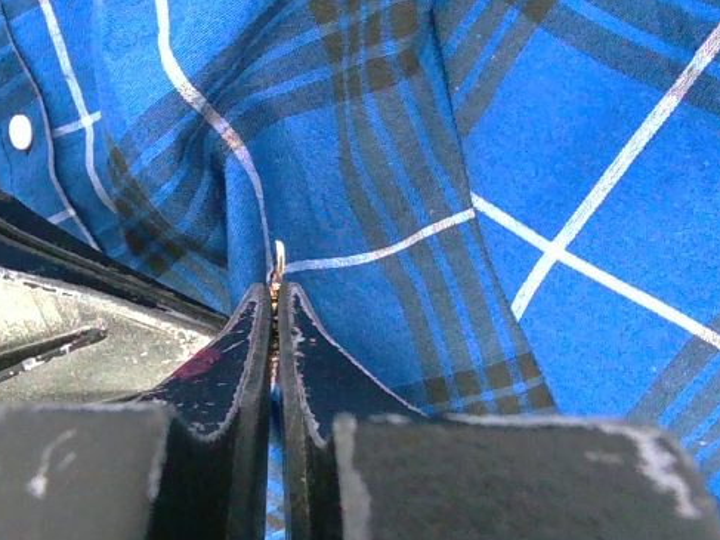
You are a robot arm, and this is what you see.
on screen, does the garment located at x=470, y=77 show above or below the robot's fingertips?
above

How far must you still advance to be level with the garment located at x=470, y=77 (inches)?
1.7

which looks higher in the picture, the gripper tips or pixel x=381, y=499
the gripper tips

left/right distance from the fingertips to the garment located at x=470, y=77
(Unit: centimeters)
5.0 to the right

